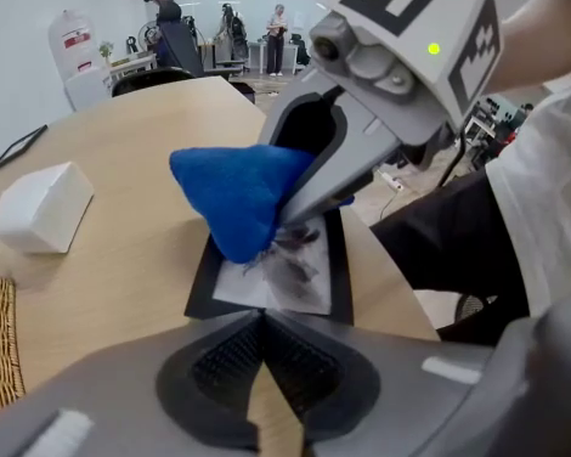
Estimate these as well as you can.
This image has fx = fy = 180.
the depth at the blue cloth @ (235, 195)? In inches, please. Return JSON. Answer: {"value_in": 4.2}
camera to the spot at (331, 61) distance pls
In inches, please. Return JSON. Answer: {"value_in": 3.5}
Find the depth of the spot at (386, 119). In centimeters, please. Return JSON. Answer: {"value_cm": 8.6}
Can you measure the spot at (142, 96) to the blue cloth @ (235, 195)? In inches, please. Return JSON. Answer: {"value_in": 21.7}
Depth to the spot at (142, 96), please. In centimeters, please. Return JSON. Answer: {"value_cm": 34.1}
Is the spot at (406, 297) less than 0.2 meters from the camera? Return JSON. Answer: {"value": true}
